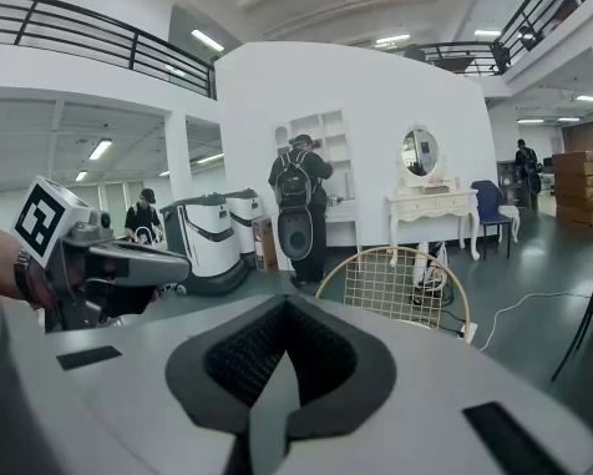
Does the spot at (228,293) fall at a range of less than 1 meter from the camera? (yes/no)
no

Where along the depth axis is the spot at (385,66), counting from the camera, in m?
1.64 meters

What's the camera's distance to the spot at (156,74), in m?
1.74 meters

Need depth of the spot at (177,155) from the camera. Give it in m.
2.14 meters

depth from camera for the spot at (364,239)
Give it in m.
2.43 meters

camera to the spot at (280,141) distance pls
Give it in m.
2.26 meters

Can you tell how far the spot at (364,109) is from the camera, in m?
1.91 meters

